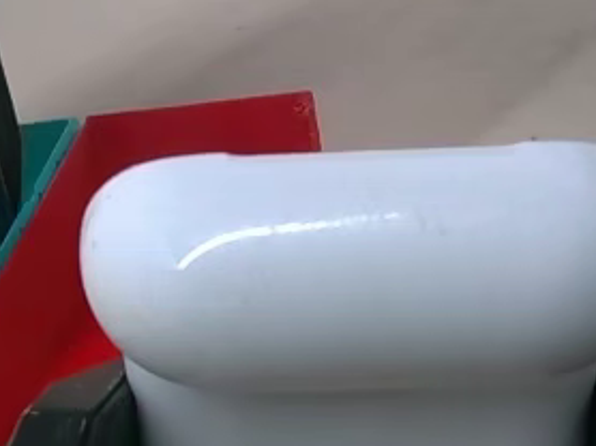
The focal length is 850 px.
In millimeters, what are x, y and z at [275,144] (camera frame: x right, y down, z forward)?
(-7, -23, 258)

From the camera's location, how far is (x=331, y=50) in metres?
0.33

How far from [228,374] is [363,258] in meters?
0.02

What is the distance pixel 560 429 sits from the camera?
8.5 centimetres

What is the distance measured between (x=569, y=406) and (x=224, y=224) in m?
0.04

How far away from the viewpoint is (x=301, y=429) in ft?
0.27

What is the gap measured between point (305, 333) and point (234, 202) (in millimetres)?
13

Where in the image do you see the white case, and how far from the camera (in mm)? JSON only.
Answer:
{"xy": [369, 339], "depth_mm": 73}

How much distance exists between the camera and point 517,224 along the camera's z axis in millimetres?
71

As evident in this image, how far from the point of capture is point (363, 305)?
0.234 feet

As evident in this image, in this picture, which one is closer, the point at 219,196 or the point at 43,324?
the point at 219,196

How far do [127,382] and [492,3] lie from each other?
290 millimetres

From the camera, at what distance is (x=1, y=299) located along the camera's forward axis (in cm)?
19.7

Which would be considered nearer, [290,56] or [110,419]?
[110,419]

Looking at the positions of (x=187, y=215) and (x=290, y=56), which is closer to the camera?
(x=187, y=215)

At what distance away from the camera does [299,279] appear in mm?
71

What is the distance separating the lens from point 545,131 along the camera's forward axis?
26.4 centimetres

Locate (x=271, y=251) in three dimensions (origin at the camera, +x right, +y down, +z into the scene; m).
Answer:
(-0.002, 0.003, 0.071)
